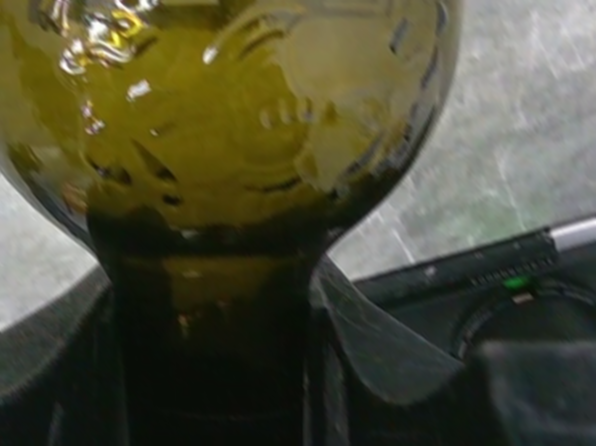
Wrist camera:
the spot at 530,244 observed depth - 29 centimetres
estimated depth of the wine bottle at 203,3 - 9 centimetres
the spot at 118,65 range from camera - 9 centimetres
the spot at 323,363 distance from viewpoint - 9 centimetres
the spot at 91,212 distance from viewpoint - 10 centimetres
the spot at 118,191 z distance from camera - 10 centimetres
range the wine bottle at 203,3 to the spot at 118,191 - 3 centimetres
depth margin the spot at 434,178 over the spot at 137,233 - 18 centimetres
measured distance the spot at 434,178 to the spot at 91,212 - 20 centimetres
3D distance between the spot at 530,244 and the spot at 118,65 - 24 centimetres
